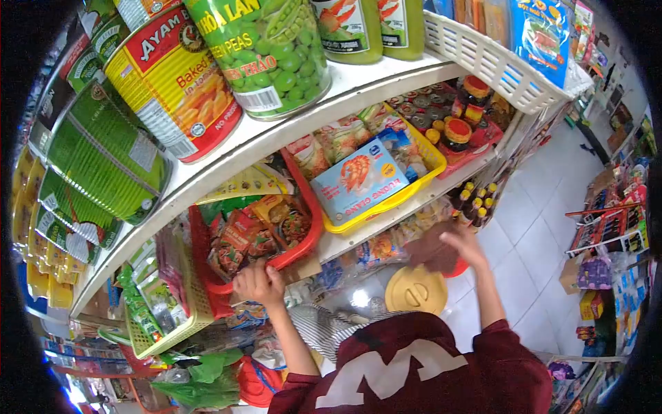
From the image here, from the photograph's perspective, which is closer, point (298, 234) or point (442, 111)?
point (298, 234)

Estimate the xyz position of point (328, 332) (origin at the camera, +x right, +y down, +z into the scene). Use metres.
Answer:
(-0.033, 0.380, 0.576)

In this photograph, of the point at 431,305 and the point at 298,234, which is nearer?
the point at 298,234

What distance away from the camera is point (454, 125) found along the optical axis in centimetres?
41.6

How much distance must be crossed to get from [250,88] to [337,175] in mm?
318

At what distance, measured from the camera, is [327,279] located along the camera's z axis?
0.728 m

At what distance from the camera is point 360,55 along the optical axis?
15.6cm

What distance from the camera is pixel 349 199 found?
1.379 feet

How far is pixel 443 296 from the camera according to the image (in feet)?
3.036

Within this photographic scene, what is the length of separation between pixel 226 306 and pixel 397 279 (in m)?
0.779

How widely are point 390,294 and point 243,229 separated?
0.784 m

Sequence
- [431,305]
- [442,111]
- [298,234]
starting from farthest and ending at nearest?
[431,305] > [442,111] > [298,234]

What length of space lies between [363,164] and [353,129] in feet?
0.403

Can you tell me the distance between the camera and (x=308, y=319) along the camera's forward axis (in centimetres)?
66.4

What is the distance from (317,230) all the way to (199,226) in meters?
0.306

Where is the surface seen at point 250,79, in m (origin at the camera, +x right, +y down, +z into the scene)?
(-0.054, -0.080, 0.106)

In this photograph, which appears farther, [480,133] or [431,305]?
[431,305]

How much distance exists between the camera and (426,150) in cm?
45.8

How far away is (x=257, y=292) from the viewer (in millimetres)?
332

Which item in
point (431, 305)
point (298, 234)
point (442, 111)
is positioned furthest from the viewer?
point (431, 305)

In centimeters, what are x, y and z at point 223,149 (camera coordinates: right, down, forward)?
(-8.2, -4.2, 13.2)

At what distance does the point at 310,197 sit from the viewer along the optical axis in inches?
16.32

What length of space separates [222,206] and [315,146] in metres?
0.262
